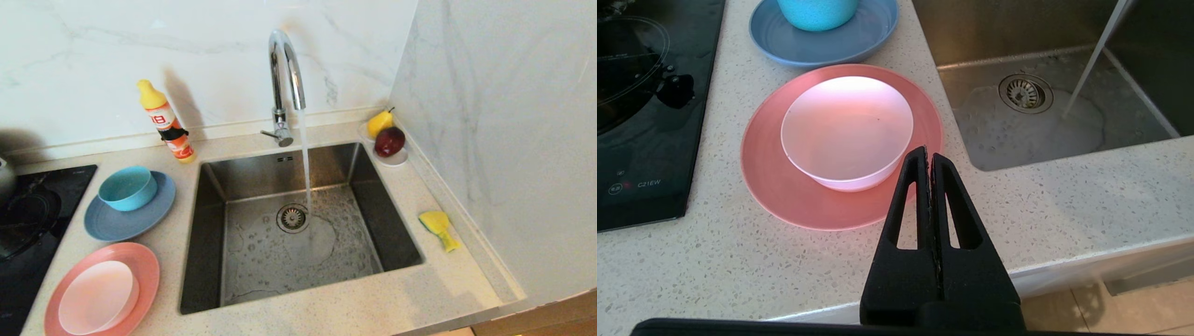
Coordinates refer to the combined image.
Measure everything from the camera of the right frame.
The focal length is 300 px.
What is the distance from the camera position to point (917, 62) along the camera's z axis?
1.304 feet

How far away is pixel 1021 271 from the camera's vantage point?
272mm

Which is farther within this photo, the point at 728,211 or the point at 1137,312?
the point at 1137,312

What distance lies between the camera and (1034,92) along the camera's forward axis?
67.7cm

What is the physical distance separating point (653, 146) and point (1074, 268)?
0.463 meters

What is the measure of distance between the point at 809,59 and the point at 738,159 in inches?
6.20

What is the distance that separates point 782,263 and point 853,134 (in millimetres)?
144

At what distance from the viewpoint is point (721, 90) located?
380 mm

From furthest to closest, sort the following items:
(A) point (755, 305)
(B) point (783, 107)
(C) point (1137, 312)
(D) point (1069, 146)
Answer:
(C) point (1137, 312) > (D) point (1069, 146) > (B) point (783, 107) > (A) point (755, 305)

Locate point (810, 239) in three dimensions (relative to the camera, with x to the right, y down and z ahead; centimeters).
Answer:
(-8.2, 6.2, 29.2)

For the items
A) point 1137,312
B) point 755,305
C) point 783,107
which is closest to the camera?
point 755,305

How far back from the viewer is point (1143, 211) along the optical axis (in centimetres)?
29.5

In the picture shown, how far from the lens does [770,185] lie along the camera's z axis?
29.1 centimetres

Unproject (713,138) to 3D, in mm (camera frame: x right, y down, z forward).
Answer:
(-209, -42, 347)

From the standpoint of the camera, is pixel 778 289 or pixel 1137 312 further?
pixel 1137 312

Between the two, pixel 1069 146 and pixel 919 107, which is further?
pixel 1069 146

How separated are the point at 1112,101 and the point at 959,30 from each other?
0.364 meters

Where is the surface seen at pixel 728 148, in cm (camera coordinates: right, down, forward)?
(-18.9, -3.1, 34.1)

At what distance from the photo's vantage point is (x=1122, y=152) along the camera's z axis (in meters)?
0.327

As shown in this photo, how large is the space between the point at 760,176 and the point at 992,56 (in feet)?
2.017

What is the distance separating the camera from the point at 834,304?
0.855 ft

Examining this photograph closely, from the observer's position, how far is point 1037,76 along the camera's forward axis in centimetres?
70.0

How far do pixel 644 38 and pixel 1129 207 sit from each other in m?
0.637
